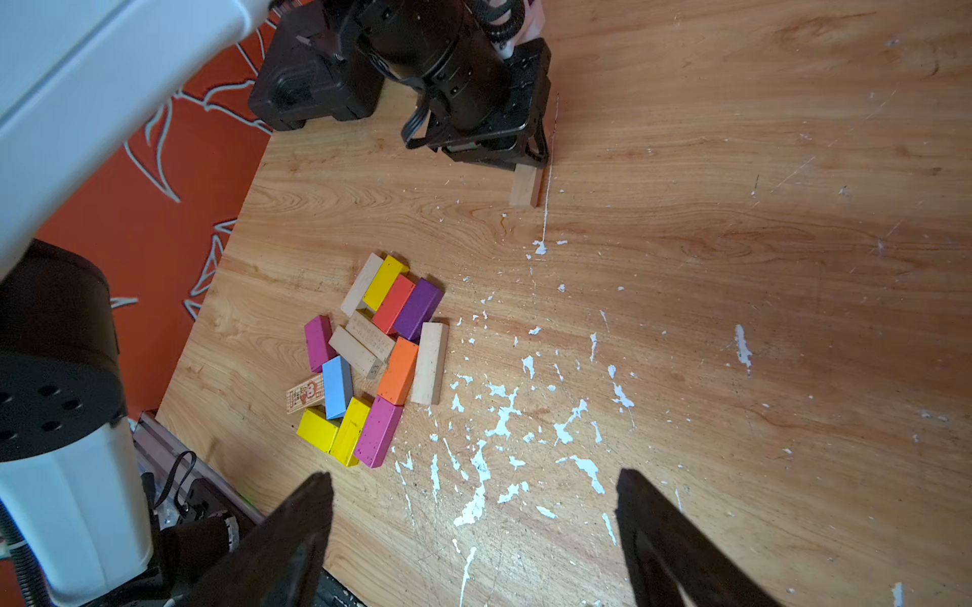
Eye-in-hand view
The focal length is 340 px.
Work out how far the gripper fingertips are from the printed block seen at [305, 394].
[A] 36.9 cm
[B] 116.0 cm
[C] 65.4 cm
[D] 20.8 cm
[A]
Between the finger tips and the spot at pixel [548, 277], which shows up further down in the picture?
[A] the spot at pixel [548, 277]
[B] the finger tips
[B]
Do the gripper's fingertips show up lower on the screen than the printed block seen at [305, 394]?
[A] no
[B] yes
[B]
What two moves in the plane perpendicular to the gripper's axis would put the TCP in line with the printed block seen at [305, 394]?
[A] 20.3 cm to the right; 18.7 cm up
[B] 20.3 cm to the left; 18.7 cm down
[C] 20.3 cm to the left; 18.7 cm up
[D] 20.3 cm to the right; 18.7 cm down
[B]
